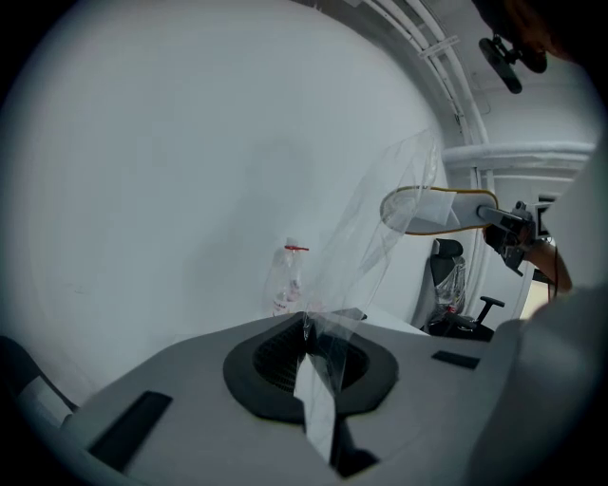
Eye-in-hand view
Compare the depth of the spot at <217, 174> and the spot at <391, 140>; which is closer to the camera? The spot at <217, 174>
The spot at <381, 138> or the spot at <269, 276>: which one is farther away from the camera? The spot at <381, 138>
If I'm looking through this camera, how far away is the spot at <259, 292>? Approx. 40.6 centimetres
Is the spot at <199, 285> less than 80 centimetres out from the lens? Yes
